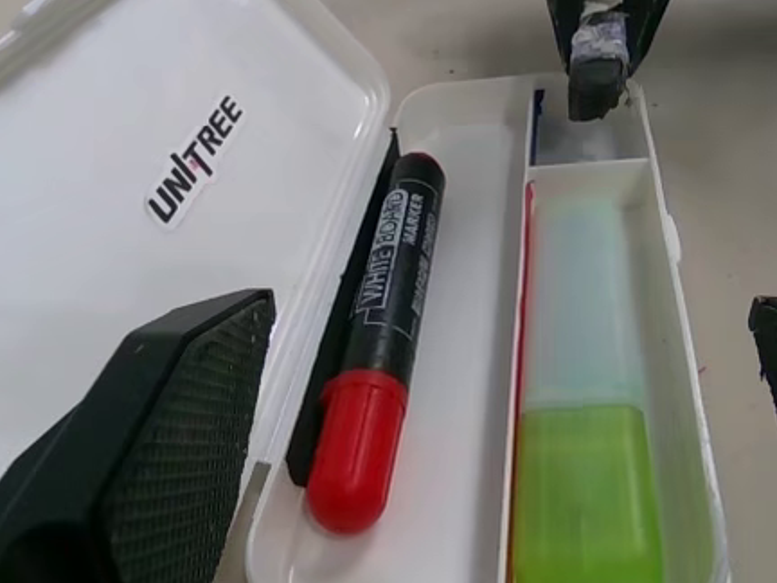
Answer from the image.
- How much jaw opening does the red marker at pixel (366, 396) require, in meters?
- 0.015 metres.
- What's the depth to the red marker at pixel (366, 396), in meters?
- 0.150 metres.
